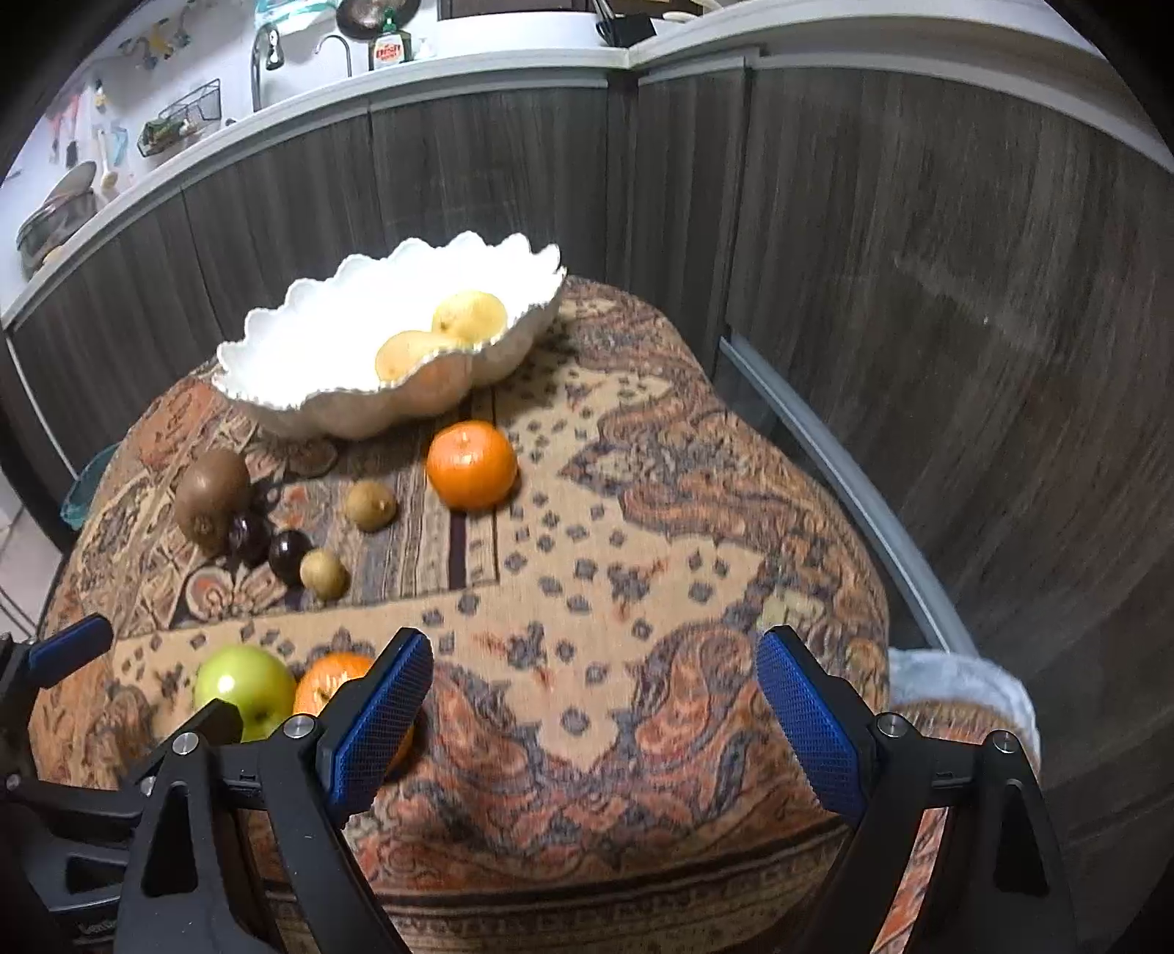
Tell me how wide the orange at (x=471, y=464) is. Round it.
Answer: 4 cm
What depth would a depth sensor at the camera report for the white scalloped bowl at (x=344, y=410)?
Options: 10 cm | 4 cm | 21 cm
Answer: 21 cm
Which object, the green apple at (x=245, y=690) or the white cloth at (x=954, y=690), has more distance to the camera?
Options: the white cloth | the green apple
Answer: the white cloth
